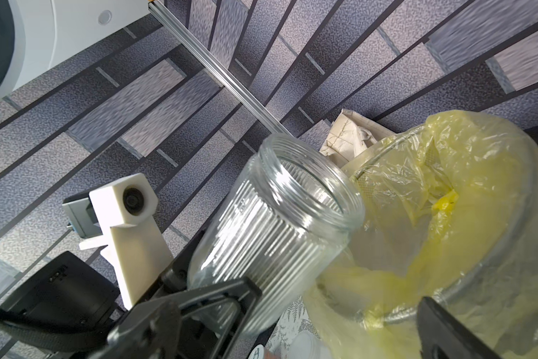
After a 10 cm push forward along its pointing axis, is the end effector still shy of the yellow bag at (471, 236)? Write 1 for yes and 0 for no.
0
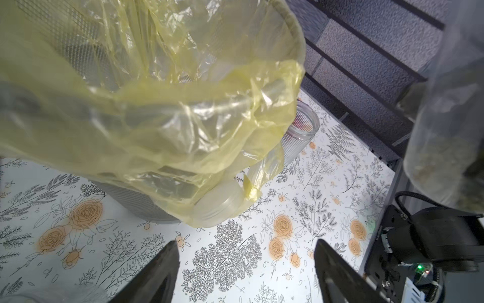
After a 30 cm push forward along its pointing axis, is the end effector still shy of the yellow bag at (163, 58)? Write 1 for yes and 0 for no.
0
